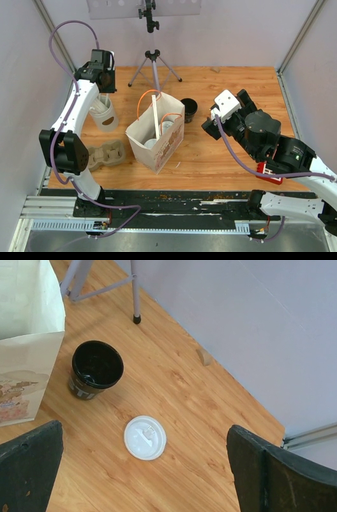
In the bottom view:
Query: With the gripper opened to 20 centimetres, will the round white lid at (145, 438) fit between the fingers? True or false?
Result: True
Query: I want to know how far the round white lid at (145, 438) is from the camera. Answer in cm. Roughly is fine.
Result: Approximately 57 centimetres
